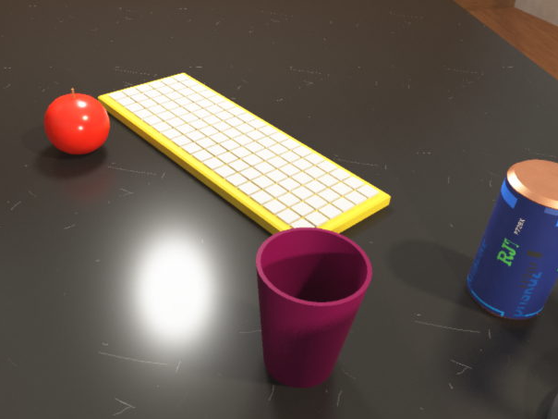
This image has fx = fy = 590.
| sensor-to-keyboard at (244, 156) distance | 0.635 m |
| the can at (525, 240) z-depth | 0.444 m |
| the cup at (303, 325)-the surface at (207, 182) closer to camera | the cup at (303, 325) |
